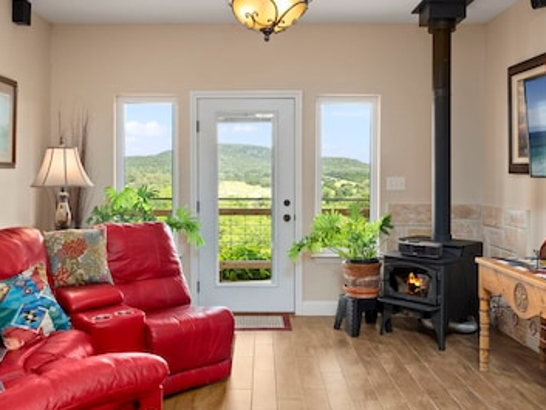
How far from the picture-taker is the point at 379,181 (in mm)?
5082

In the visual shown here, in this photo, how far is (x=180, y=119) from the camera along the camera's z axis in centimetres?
501

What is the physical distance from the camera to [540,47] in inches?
159

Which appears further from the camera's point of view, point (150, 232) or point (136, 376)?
point (150, 232)

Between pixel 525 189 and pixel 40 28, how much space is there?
423cm

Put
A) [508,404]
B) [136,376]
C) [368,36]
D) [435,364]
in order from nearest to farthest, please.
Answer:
1. [136,376]
2. [508,404]
3. [435,364]
4. [368,36]

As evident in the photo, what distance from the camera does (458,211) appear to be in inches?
200

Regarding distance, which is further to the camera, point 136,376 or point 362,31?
point 362,31

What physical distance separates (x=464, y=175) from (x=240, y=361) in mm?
2672

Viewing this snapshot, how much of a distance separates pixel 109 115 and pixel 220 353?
258 centimetres

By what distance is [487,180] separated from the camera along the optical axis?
4.97 metres

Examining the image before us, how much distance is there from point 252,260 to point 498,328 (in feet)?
7.10

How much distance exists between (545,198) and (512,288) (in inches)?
41.6

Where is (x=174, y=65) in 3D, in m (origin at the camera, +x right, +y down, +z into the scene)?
(-0.91, -1.28, 4.97)

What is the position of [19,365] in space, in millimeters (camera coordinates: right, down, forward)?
(-1186, 749, 2588)

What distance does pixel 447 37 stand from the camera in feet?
14.6

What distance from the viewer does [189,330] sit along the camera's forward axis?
10.9 feet

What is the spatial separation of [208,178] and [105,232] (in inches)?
58.5

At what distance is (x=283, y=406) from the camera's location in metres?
3.16

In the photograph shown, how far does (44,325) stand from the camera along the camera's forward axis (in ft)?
9.68

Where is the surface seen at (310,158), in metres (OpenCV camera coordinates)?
(0.34, -0.43, 5.07)

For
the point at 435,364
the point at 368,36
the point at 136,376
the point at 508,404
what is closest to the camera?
the point at 136,376

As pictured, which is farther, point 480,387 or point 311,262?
point 311,262
